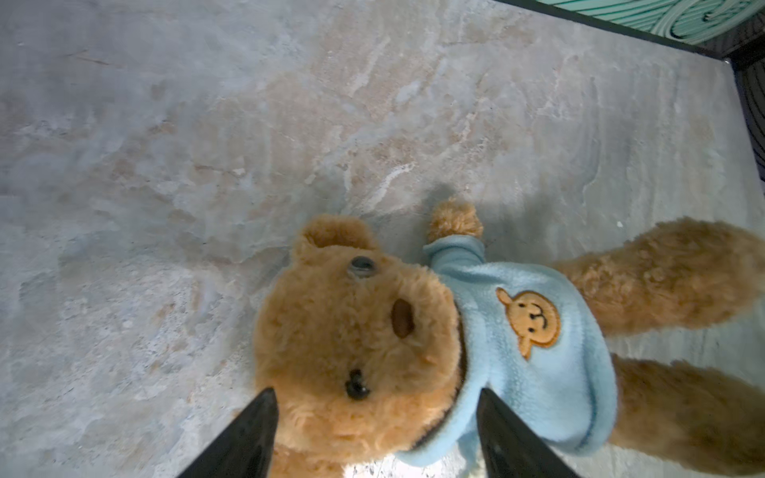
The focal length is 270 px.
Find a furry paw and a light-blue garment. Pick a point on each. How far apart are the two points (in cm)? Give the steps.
Furry paw: pixel (455, 218), depth ≈ 22.3 cm
Light-blue garment: pixel (559, 387), depth ≈ 14.4 cm
Offset across the image ≈ 9.8 cm
Depth offset = 22.3 - 14.4 = 7.9 cm
Straight-line distance = √(offset across the image² + depth offset²) = √(9.8² + 7.9²) = 12.6 cm
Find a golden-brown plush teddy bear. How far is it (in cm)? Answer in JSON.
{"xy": [362, 361], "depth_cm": 12.2}
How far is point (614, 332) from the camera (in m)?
0.191
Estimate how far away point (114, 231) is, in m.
0.184
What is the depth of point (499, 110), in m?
0.293
